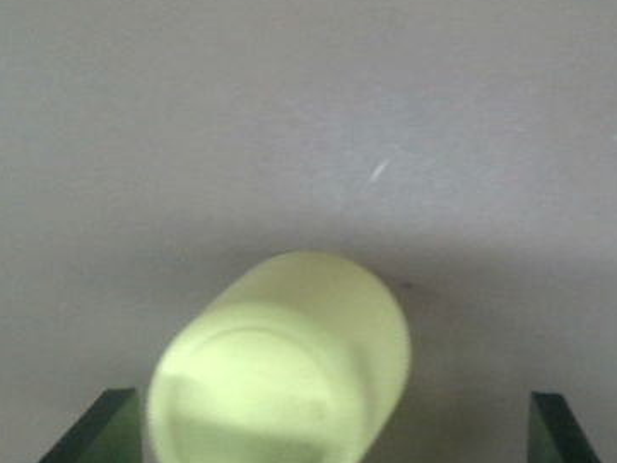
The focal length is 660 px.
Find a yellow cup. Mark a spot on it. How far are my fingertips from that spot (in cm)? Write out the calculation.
Where the fingertips would meet: at (341, 409), depth ≈ 16.4 cm
Yellow cup: at (272, 395), depth ≈ 16.3 cm
Ahead = object depth − fingertip depth = 16.3 − 16.4 = -0.1 cm
Right of the fingertips ≈ -1.7 cm
Down from the fingertips ≈ -0.4 cm
Straight-line distance = √(ahead² + right² + down²) = √((-0.1)² + (-1.7)² + (-0.4)²) = 1.7 cm
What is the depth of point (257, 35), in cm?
26.1
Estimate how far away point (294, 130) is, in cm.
25.7
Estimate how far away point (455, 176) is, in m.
0.253
